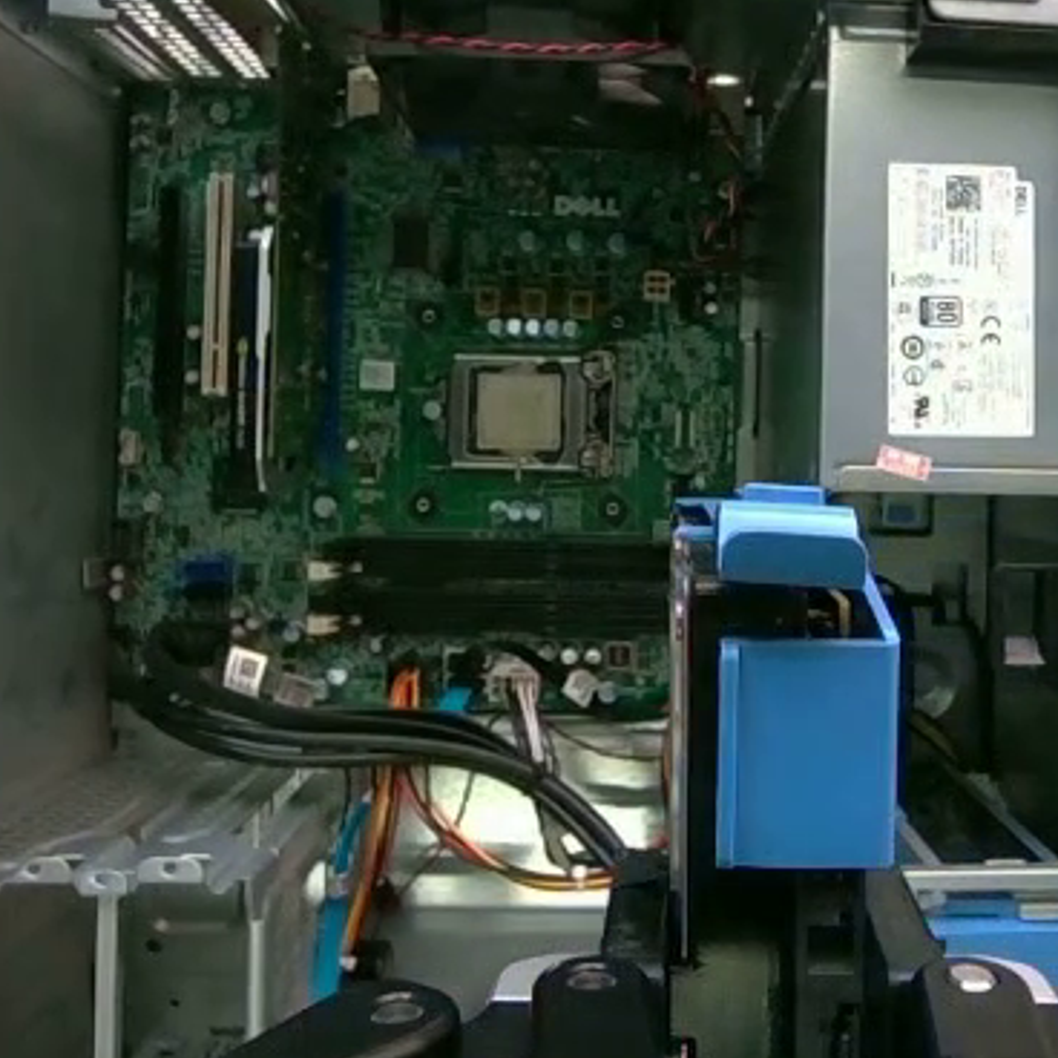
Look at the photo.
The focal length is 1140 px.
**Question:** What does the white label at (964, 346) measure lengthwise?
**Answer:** 7.6 cm

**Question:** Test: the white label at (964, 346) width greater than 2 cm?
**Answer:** yes

